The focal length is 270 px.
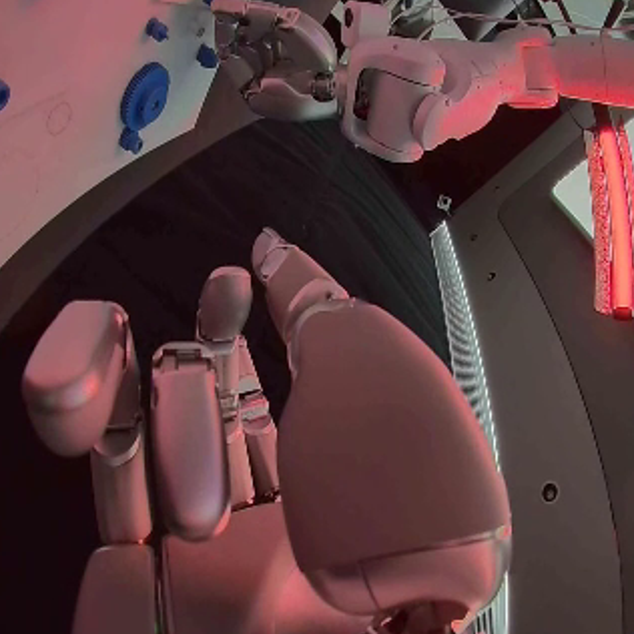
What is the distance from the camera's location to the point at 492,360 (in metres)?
1.601

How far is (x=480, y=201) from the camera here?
97.35 inches

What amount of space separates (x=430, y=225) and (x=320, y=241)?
2.076 metres

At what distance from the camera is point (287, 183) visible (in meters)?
1.340

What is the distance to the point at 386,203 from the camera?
7.731 feet

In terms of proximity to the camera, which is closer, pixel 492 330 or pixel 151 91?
pixel 151 91

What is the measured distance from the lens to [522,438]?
119.1 centimetres

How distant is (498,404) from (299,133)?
1903 millimetres

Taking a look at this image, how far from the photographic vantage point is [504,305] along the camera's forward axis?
171.2cm

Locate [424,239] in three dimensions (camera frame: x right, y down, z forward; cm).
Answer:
(116.1, -67.8, 278.8)

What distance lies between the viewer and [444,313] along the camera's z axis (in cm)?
224.7

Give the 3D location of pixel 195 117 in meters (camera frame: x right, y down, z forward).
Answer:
(-0.183, -0.253, 0.357)

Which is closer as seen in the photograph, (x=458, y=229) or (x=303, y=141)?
(x=303, y=141)

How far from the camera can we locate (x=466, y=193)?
2663mm

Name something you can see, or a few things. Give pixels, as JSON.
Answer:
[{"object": "black table", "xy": [89, 243]}]

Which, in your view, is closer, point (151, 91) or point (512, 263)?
point (151, 91)

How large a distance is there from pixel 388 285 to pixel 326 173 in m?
0.720

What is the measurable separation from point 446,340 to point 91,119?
7.519ft
